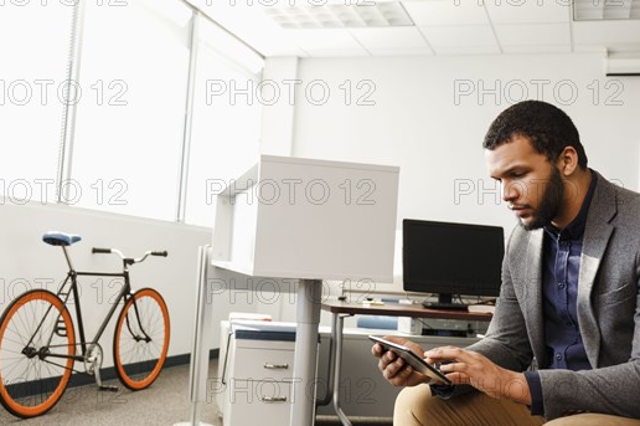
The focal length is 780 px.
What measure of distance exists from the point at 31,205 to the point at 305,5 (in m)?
2.47

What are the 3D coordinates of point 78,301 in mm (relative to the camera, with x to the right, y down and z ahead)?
(-1218, 445, 3964)

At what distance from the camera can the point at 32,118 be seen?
13.5ft

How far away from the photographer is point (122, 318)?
176 inches

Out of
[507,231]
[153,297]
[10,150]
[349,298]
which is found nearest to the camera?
[349,298]

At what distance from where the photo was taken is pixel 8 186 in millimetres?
3910

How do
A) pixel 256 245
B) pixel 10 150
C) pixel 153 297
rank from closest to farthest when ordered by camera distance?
1. pixel 256 245
2. pixel 10 150
3. pixel 153 297

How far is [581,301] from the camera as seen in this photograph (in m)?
1.40

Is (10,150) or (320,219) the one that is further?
(10,150)

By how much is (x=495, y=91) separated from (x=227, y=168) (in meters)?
2.27

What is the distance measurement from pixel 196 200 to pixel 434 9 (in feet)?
7.28

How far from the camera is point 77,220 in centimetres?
432

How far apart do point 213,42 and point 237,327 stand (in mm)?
3397

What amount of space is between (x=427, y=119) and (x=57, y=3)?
3244 millimetres

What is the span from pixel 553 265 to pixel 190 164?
4.49 meters

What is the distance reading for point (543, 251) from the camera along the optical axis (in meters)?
1.55

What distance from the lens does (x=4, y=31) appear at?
3.92 m

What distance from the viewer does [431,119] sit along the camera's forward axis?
6.52 m

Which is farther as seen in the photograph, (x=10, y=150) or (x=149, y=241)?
(x=149, y=241)

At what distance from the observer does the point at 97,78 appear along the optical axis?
182 inches

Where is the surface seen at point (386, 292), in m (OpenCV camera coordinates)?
(0.30, 0.36, 3.59)

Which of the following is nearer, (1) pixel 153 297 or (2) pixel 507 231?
(1) pixel 153 297

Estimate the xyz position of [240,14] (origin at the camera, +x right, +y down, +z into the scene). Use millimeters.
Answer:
(-583, -1447, 5744)
